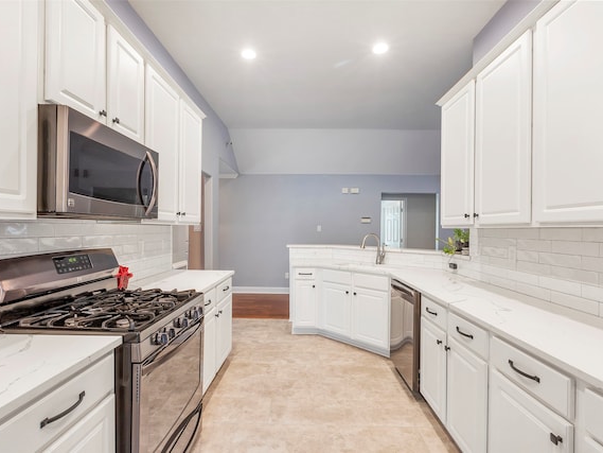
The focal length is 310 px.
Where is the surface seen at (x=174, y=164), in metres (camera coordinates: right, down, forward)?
(-1.01, -0.49, 2.43)

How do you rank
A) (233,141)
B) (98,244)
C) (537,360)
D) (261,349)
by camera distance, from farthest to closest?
(233,141) → (261,349) → (98,244) → (537,360)

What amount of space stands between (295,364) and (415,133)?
434cm

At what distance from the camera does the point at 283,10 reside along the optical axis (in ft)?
7.66

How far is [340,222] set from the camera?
633 centimetres

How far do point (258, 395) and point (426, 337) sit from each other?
1.35 metres

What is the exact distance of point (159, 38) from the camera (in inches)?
107

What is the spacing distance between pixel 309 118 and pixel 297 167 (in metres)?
1.37

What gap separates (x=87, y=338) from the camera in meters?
1.15

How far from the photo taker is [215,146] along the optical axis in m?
4.58

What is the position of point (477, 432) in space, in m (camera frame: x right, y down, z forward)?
(0.86, 1.01, 1.58)

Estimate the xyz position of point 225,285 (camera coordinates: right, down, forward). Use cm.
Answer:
(-69, 53, 279)

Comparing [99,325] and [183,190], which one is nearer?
[99,325]

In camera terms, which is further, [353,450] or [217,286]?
[217,286]

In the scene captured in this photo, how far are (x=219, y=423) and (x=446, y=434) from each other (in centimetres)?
148

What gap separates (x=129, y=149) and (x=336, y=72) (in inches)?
93.4

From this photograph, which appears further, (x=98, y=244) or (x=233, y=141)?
(x=233, y=141)

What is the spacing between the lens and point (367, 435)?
2019 mm

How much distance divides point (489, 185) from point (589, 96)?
751 millimetres

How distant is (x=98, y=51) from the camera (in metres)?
1.53

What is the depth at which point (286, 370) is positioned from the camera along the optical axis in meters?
2.86

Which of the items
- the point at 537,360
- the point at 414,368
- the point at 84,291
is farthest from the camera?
the point at 414,368

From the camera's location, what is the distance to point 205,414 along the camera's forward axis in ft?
7.19
